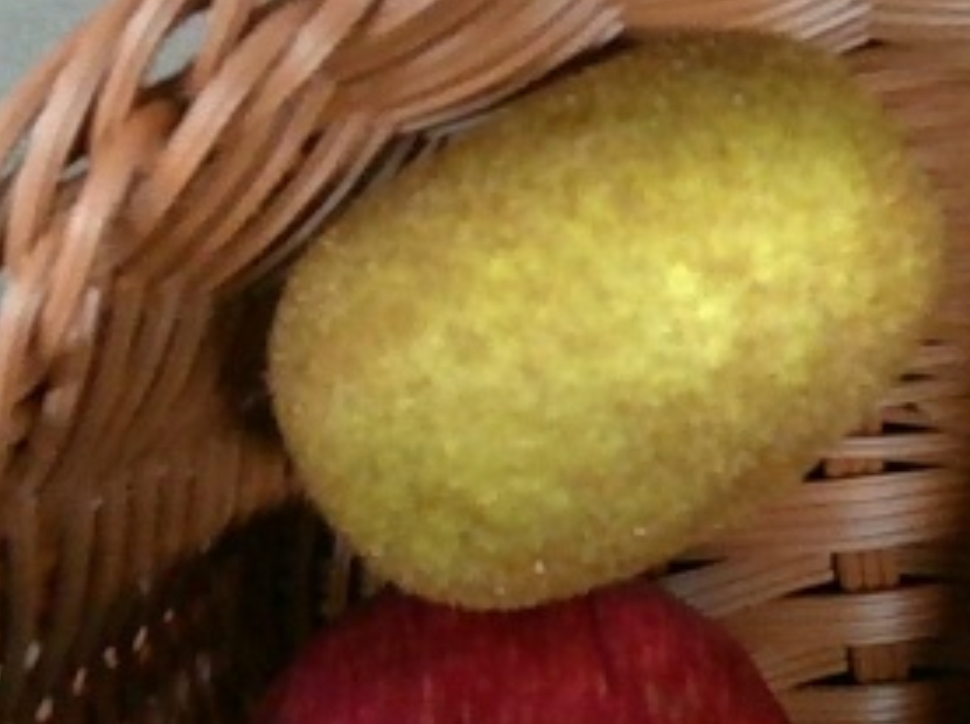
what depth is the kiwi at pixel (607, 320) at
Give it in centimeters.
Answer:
11.3 centimeters.
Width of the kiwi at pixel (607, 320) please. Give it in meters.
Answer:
0.042 meters.
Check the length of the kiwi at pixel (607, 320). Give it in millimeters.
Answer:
63 millimeters.
